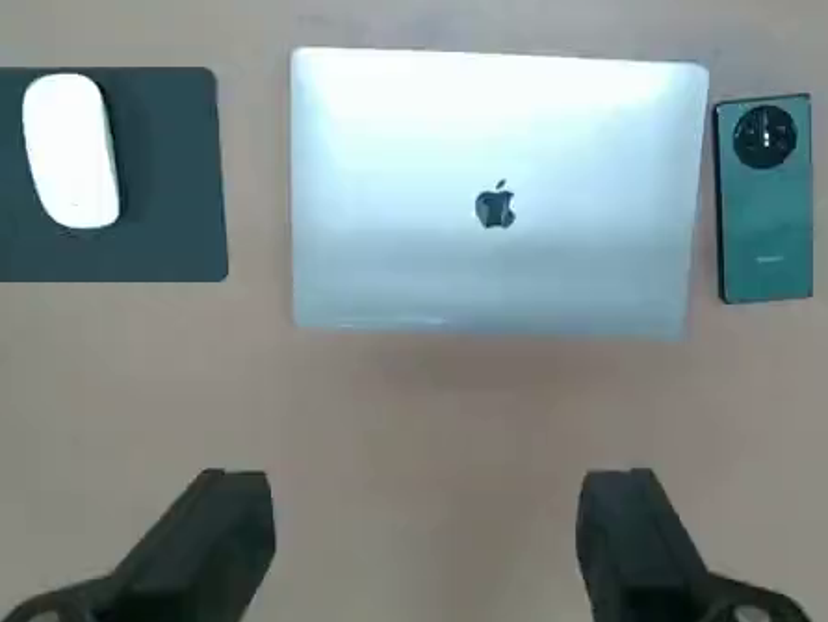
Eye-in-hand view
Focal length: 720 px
If a box is put right beside the laptop on its left-hand side in the picture, is it horizontally closer to the phone than the laptop is?
A: yes
B: no
-> B
If a gripper is opened to exactly fit the laptop and then used on the phone, would the opening be too wide or too narrow?
A: too wide
B: too narrow
-> A
If the arm slides the phone to the left in the image, does that move it away from or toward the white mouse?
A: toward
B: away from
-> A
Compared with the laptop, is the phone the object that calls for a wider grip from the robot hand?
A: yes
B: no
-> B
If the laptop were pushed directly away from the white mouse, would it move to the right or left in the image?
A: right
B: left
-> A
